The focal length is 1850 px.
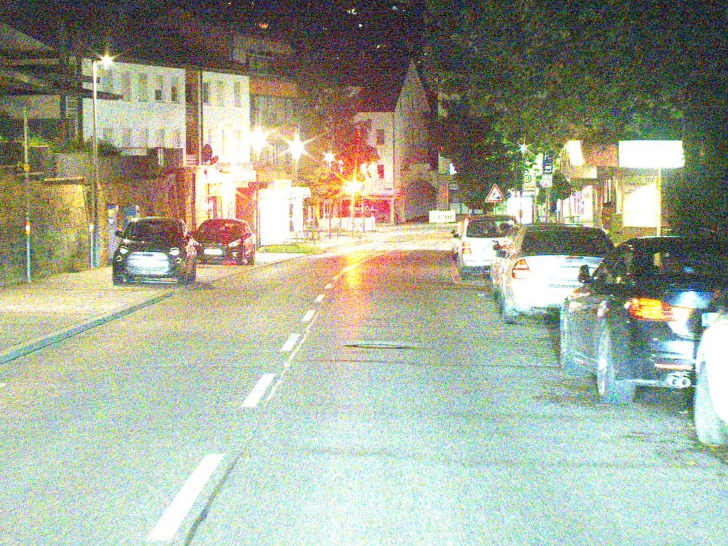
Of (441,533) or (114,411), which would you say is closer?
(441,533)

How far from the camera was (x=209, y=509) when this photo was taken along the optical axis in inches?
383

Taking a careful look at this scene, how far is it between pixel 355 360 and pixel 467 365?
1.22m

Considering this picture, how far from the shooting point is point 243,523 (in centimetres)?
935

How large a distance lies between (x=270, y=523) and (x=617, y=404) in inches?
251

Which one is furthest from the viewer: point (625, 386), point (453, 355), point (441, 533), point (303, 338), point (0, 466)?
point (303, 338)

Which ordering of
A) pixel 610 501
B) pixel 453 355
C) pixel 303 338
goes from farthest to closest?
pixel 303 338 → pixel 453 355 → pixel 610 501

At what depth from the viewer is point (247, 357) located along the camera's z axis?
68.2 feet

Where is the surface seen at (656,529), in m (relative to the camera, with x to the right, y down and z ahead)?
(1.47, 1.29, 9.32)

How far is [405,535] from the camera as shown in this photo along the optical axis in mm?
9070

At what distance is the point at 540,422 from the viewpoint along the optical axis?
46.4 feet

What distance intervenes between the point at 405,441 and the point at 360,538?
389 centimetres

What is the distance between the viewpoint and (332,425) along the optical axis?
544 inches

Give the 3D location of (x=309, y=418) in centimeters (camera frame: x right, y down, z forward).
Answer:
(-42, 113, 1442)

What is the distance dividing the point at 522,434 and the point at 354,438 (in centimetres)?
127

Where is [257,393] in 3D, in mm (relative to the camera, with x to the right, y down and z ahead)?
(-955, 1070, 16562)

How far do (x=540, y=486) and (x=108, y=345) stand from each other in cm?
1319

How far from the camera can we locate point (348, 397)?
15964 mm

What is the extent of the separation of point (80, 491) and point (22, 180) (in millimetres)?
30467

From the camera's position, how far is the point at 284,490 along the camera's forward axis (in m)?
10.4

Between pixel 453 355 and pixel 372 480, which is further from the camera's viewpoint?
pixel 453 355

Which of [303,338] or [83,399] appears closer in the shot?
[83,399]

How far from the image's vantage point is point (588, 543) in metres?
8.84
